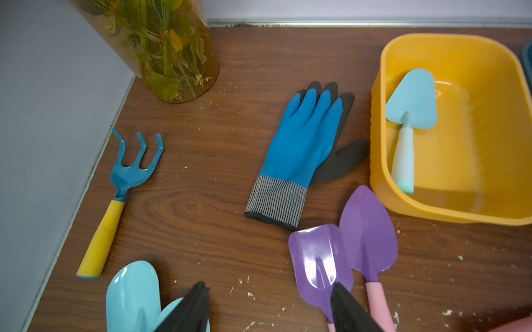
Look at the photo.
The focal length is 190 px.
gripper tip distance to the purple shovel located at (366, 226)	201 mm
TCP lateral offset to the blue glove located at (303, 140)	right: 58 mm
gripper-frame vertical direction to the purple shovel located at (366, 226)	down
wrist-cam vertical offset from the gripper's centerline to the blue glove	up: 8 mm
